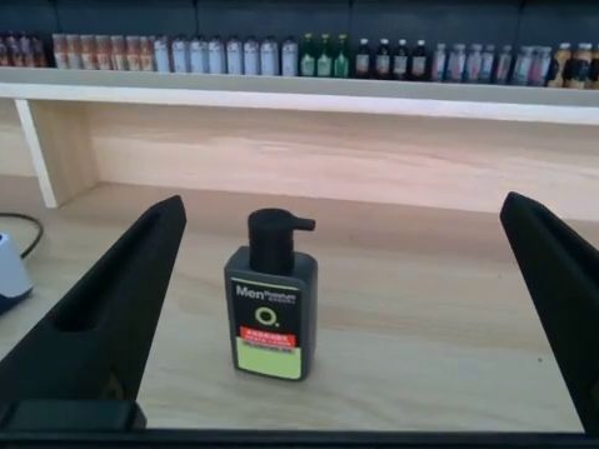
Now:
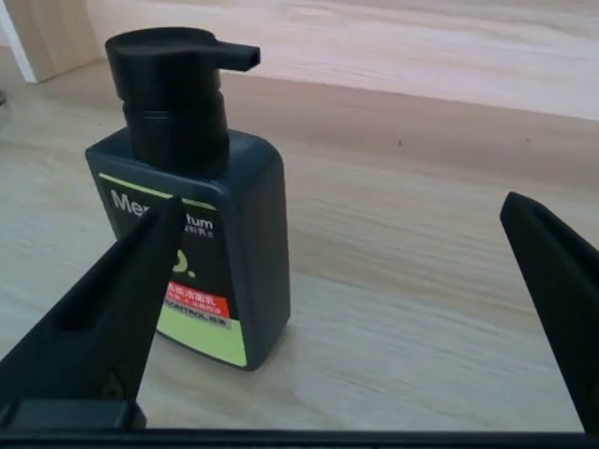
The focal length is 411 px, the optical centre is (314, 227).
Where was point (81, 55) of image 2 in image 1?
[87, 182]
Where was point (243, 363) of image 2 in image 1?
[297, 375]
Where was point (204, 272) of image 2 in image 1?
[285, 322]
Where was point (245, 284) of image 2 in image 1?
[307, 327]
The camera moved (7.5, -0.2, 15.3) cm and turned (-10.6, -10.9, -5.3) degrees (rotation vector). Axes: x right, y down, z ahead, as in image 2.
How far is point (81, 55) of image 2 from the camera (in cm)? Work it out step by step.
Match in image 1: (87, 182)
Lens distortion: small
Without the rotation = (87, 182) rotated by (10.6, 10.9, 5.3) degrees = (182, 93)
Disparity in x = 182 - 81 = 101 px
Pixels from centre = 182 - 314 = -132 px
Depth = (focal length × move right - pixels from centre × move ahead) / disparity = (411 × 7.5 - (-132) × 15.3) / 101 = (3082.5 - (-2019.6)) / 101 = 5102.1 / 101 = 50.5 cm
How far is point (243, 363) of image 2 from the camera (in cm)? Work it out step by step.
Match in image 1: (297, 375)
Lens distortion: small
Without the rotation = (297, 375) rotated by (10.6, 10.9, 5.3) degrees = (365, 296)
Disparity in x = 365 - 243 = 122 px
Pixels from centre = 365 - 314 = 51 px
Depth = (focal length × move right - pixels from centre × move ahead) / disparity = (411 × 7.5 - 51 × 15.3) / 122 = (3082.5 - 780.3) / 122 = 2302.2 / 122 = 18.9 cm
